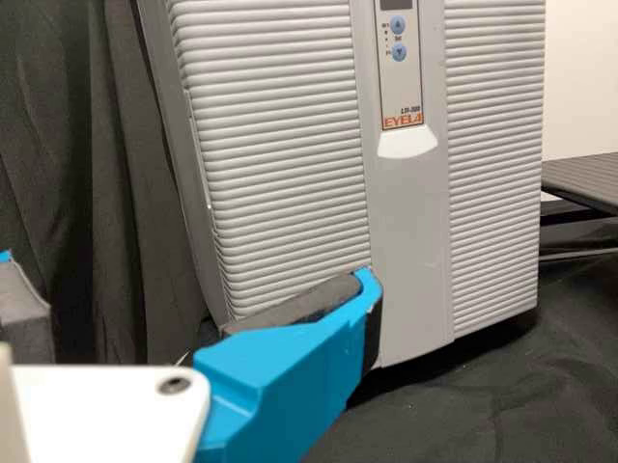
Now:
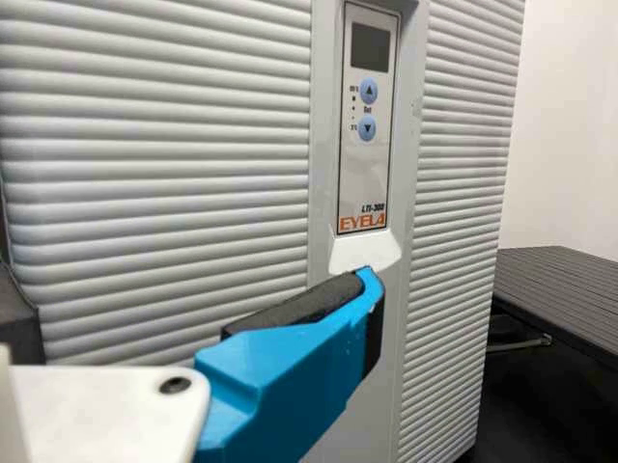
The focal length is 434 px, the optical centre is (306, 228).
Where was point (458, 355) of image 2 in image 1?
[506, 223]
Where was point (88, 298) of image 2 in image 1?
[236, 170]
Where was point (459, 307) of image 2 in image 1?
[502, 184]
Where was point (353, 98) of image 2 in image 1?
[386, 32]
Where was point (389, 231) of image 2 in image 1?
[426, 126]
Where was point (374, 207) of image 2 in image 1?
[411, 109]
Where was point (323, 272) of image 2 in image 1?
[375, 156]
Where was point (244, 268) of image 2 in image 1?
[320, 153]
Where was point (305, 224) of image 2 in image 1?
[358, 124]
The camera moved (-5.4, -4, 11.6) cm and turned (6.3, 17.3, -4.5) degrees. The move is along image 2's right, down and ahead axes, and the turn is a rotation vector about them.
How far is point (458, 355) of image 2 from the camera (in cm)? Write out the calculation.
Match in image 1: (506, 223)
Lens distortion: small
Without the rotation = (506, 223) rotated by (-6.3, -17.3, 4.5) degrees = (361, 279)
Parallax in x = 361 - 458 = -97 px
Pixels from centre = 361 - 306 = 55 px
Depth = (focal length * move right - pixels from centre * move ahead) / parallax = (434 * (-5.4) - 55 * 11.6) / (-97) = (-2343.6 - 638) / (-97) = -2981.6 / (-97) = 30.7 cm
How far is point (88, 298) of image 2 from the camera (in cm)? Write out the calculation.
Match in image 1: (236, 170)
Lens distortion: small
Without the rotation = (236, 170) rotated by (-6.3, -17.3, 4.5) degrees = (95, 204)
Parallax in y = 204 - 298 = -94 px
Pixels from centre = 204 - 228 = -24 px
Depth = (focal length * move down - pixels from centre * move ahead) / parallax = (434 * (-4) - (-24) * 11.6) / (-94) = (-1736 - (-278.4)) / (-94) = -1457.6 / (-94) = 15.5 cm
